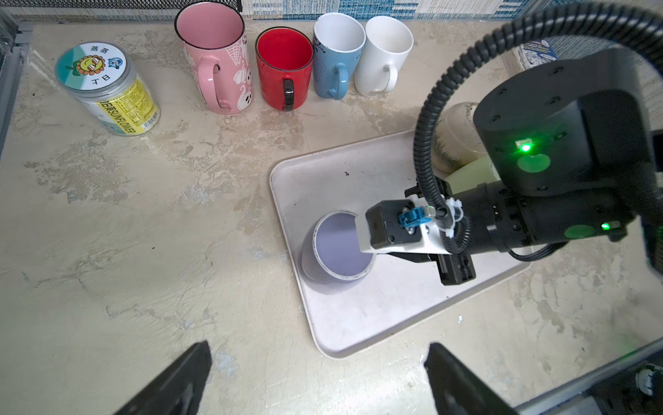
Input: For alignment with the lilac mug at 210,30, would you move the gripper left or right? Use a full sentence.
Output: The lilac mug at 210,30 is positioned to the gripper's left.
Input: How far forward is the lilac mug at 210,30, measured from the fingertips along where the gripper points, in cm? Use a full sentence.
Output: Along the tool axis, the lilac mug at 210,30 sits beyond the tool tip by 34.6 centimetres.
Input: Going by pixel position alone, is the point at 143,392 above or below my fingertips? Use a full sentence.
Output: In the photo, the point at 143,392 is below the fingertips.
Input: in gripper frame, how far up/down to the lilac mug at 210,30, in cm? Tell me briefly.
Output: It's 14.3 centimetres up.
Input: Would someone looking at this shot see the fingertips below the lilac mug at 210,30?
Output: Yes.
